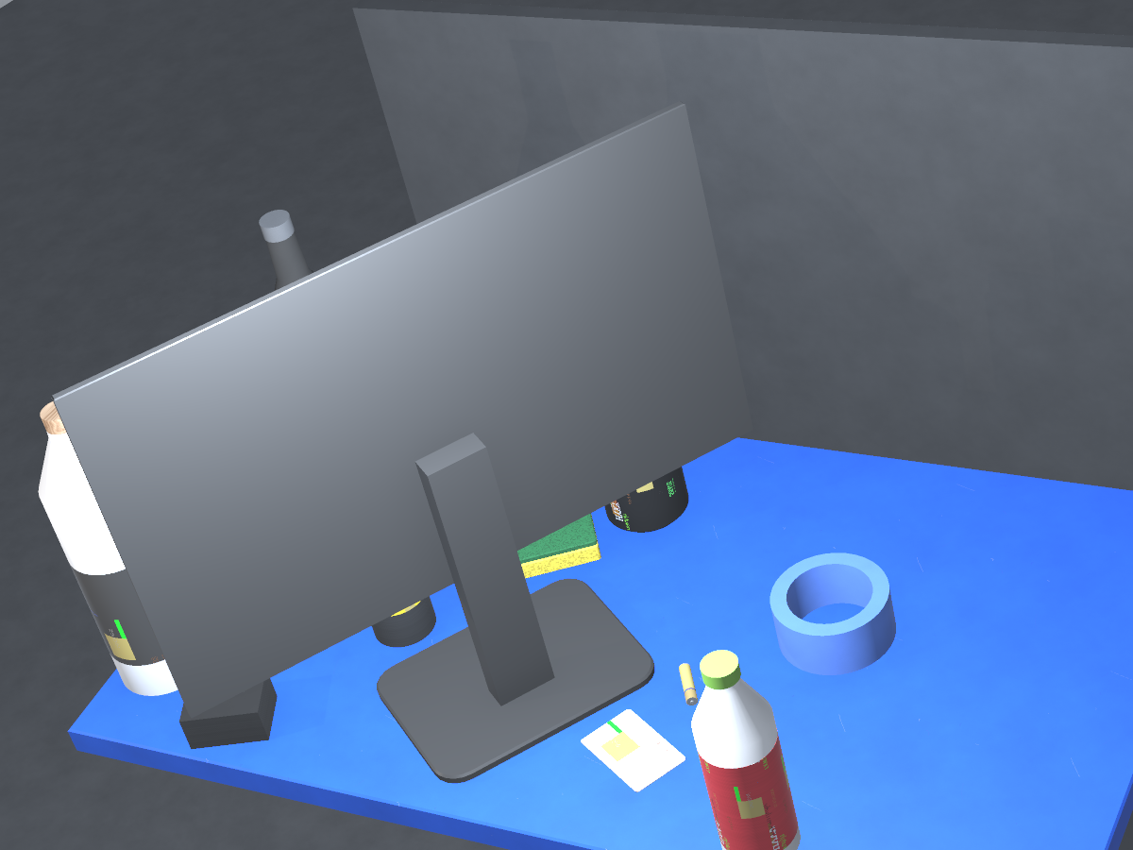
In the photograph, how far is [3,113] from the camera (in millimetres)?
5140

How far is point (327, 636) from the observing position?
2051 millimetres

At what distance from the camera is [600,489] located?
211.5 centimetres

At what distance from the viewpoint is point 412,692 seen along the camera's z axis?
7.171ft

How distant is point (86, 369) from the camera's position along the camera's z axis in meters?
4.315

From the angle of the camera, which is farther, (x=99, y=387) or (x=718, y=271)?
(x=718, y=271)

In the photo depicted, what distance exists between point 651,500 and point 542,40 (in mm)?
514

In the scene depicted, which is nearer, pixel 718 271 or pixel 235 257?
pixel 718 271

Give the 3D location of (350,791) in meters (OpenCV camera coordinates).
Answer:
(-0.189, 0.321, 2.119)

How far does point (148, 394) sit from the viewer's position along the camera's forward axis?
6.080ft

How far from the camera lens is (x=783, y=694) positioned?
6.892 feet

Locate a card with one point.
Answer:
(633, 750)

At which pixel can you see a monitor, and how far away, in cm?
[428,445], 200.3 cm

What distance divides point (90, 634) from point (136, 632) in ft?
5.136

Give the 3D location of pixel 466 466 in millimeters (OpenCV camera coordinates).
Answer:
(-82, 34, 1998)

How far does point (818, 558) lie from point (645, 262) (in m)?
0.329

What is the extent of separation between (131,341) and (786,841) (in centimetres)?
264.0

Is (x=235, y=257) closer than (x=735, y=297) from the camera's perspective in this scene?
No

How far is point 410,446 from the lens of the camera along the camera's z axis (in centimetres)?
199.5
